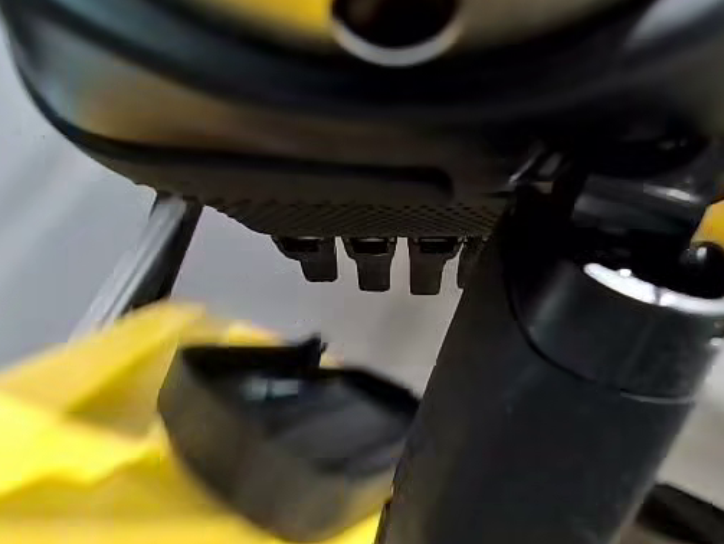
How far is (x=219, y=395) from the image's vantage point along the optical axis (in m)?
0.160

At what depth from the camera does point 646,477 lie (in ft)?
0.193

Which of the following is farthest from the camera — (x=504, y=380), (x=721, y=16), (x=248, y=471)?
(x=248, y=471)

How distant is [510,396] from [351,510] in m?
0.107

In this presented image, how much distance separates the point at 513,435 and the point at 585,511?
16mm

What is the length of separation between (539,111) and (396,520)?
3.09 inches

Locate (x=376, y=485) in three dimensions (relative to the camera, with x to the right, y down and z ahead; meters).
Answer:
(0.005, 0.075, 0.147)

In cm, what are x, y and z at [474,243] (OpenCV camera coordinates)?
(3.1, -0.8, 11.9)

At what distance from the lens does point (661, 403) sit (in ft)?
0.183

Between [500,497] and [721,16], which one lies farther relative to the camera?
[500,497]

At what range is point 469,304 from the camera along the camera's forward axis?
70 millimetres

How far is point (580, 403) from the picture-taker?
0.191 ft

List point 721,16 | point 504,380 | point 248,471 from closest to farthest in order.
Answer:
point 721,16 → point 504,380 → point 248,471

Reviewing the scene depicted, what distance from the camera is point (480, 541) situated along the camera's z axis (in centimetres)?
6.8

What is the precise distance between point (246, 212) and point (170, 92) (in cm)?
2.8

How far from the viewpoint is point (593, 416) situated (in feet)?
0.190

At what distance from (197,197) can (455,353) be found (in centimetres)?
4.8

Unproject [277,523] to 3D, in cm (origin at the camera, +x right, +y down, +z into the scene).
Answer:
(-2.9, 8.7, 14.7)

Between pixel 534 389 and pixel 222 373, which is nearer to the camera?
pixel 534 389

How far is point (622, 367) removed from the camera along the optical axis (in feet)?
0.181

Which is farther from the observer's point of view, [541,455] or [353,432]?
[353,432]

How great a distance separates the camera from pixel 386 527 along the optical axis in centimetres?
9.0
